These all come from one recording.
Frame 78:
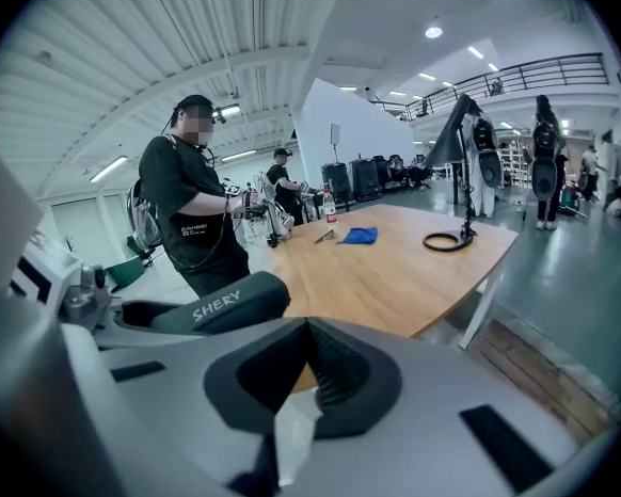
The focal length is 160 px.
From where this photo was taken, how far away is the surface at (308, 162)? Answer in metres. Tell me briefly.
Looks like 3.37 m.

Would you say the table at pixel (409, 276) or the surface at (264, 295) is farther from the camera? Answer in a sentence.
The table at pixel (409, 276) is farther.

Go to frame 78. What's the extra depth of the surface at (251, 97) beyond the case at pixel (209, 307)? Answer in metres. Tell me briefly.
Just about 2.09 m.

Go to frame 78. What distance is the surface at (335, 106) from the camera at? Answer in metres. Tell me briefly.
Maybe 3.25 m.

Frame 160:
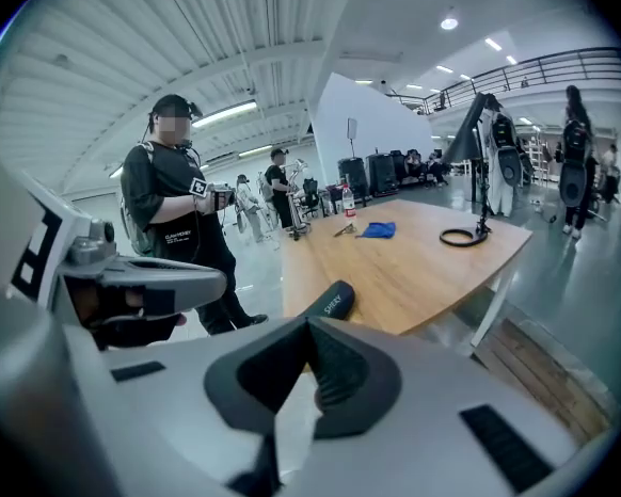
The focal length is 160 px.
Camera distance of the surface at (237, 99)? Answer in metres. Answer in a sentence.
It's roughly 2.15 m from the lens.

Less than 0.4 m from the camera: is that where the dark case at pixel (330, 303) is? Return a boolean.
true

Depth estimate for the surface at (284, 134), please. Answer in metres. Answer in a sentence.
I'd estimate 4.23 m.

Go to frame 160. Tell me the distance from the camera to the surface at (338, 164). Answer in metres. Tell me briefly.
Roughly 3.39 m from the viewpoint.

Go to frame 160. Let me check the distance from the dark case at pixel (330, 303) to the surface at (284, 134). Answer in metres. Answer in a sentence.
I get 5.37 m.

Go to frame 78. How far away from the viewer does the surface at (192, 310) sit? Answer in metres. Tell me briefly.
Estimated at 0.12 m.

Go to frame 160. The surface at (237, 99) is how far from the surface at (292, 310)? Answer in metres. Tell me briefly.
Roughly 3.67 m.

